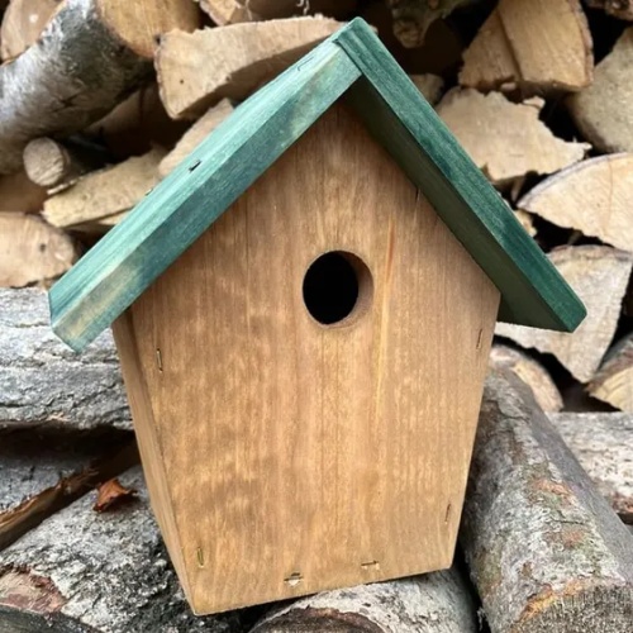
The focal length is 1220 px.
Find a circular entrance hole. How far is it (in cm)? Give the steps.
Location: (337, 288)
Opposite edges: (322, 323), (352, 253)
Size in pixels = sqrt((352 - 322)^2 + (323 - 253)^2) = 76 px
Real size ≈ 3.7 cm
Distance = focal length * real size / size in pixels = 1220 * 3.7 / 76 = 59.4 cm
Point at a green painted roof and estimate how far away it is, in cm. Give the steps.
Location: (266, 144)
Opposite edges: (53, 289), (482, 175)
Size in pixels = sqrt((482 - 53)^2 + (289 - 175)^2) = 444 px
Real size ≈ 16.7 cm
Distance = focal length * real size / size in pixels = 1220 * 16.7 / 444 = 45.9 cm
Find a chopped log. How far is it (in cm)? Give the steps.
Location: (231, 60)
Opposite edges: (160, 85), (339, 23)
Size in pixels = sqrt((339 - 160)^2 + (85 - 23)^2) = 189 px
Real size ≈ 11.2 cm
Distance = focal length * real size / size in pixels = 1220 * 11.2 / 189 = 72.3 cm
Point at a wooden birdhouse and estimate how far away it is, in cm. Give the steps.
Location: (314, 329)
Opposite edges: (253, 603), (370, 31)
Size in pixels = sqrt((370 - 253)^2 + (603 - 31)^2) = 584 px
Real size ≈ 23.7 cm
Distance = focal length * real size / size in pixels = 1220 * 23.7 / 584 = 49.5 cm
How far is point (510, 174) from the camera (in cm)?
74.0
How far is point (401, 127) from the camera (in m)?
0.461
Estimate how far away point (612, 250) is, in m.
0.747
